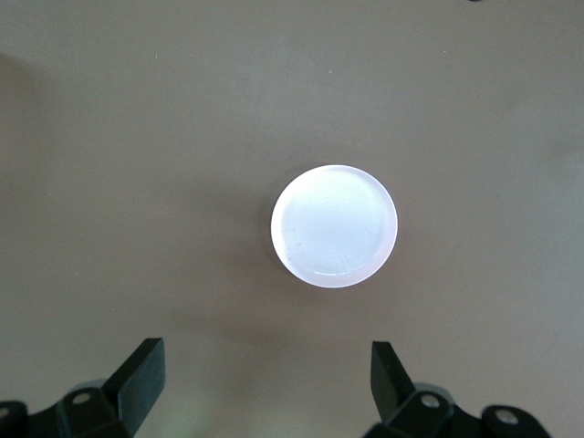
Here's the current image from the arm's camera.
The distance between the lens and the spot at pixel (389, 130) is 50.8 cm.
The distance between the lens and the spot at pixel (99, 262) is 54.6 cm.
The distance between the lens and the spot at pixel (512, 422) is 9.3 cm.
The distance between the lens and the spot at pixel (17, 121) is 50.3 cm.
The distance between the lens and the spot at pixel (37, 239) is 53.8 cm.
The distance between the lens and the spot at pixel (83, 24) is 47.7 cm.
